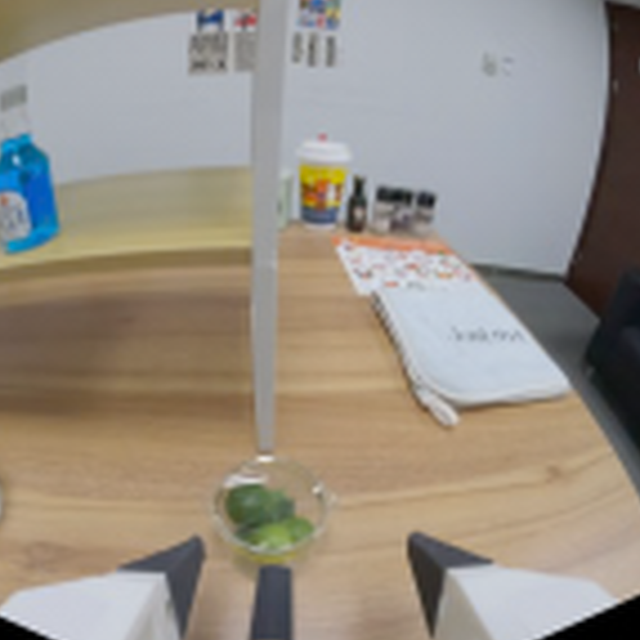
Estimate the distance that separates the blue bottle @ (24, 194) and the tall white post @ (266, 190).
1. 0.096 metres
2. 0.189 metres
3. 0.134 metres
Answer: 3
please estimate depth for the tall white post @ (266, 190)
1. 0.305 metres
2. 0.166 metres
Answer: 2
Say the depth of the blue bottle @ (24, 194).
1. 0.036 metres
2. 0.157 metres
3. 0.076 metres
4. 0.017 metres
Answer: 2
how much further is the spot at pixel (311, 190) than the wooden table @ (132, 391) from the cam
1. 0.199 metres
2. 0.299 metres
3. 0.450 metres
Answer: 2
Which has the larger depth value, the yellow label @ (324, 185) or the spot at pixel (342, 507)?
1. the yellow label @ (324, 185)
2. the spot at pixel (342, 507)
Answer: 1
